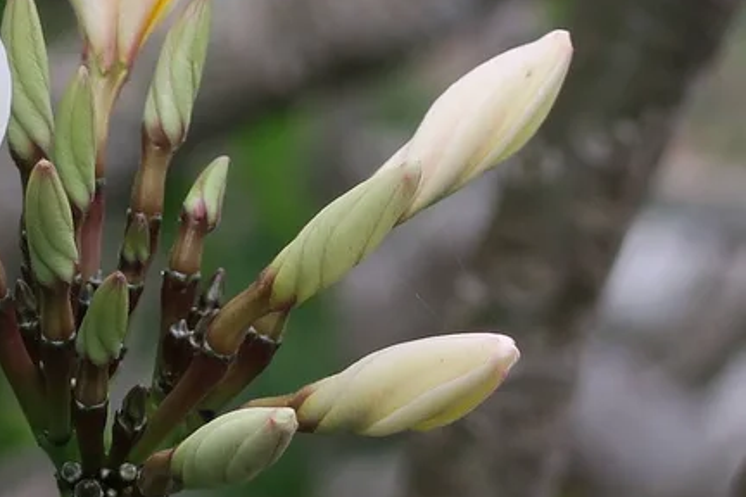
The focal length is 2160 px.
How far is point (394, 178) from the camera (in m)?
0.313
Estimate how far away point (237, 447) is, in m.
0.301
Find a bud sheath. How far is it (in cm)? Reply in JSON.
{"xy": [26, 78], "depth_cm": 33.2}
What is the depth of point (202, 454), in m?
0.303
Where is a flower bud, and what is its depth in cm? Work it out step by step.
Position in the image: (408, 385)
Edges: (297, 416), (518, 356)
Size in the image = sqrt((518 - 297)^2 + (416 - 356)^2) = 229 px
Physical size ≈ 3.3 cm
Depth = focal length * physical size / size in the image = 2160 * 3.3 / 229 = 31.1 cm
